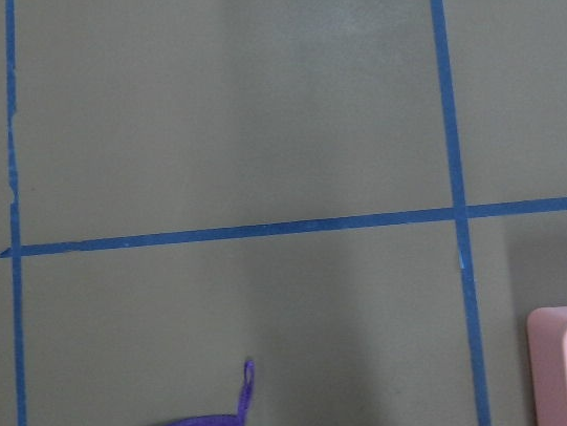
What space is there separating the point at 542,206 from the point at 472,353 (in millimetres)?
129

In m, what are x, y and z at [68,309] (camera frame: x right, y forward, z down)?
(-0.197, 0.449, 0.088)

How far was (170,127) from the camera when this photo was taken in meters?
0.438

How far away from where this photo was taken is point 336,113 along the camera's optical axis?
0.411 meters

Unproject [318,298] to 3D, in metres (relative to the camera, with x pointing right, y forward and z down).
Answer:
(0.029, 0.408, 0.072)

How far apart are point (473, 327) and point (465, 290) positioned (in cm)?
3.0

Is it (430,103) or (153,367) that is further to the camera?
(153,367)

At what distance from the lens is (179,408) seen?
42.6cm

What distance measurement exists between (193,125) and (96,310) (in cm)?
18.8

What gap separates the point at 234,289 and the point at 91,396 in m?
0.164

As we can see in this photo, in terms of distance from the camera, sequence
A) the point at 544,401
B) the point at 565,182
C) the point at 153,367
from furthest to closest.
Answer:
1. the point at 153,367
2. the point at 565,182
3. the point at 544,401

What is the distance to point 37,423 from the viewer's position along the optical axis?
45.0cm

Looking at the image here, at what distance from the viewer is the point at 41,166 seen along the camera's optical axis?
0.460 metres

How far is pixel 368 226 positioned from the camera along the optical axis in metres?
0.403

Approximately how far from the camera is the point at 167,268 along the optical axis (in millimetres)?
433

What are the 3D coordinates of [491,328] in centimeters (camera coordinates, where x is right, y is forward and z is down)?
(16.4, 38.3, 9.1)

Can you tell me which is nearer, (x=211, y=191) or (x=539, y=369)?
(x=539, y=369)

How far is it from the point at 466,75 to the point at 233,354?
0.305 m

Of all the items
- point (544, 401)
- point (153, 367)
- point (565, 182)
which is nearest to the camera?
point (544, 401)

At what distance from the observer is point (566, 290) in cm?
37.4

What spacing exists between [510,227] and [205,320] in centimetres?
26.5

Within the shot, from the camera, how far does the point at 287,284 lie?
0.413m

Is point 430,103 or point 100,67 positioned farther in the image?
point 100,67
